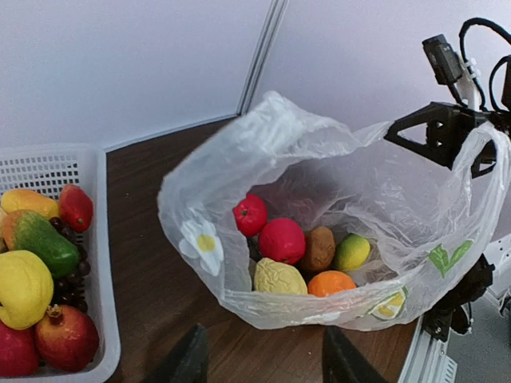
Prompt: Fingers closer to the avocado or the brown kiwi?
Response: the avocado

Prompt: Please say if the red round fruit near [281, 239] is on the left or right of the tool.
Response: right

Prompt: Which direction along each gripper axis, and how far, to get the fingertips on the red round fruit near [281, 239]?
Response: 2.4 cm to the right / 12.7 cm down / 26.8 cm forward

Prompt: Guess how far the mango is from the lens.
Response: 29.3 cm

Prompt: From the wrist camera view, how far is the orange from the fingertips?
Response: 29.2 cm

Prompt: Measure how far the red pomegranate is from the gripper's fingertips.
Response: 31.0 cm

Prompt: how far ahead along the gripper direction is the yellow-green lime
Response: 26.9 cm

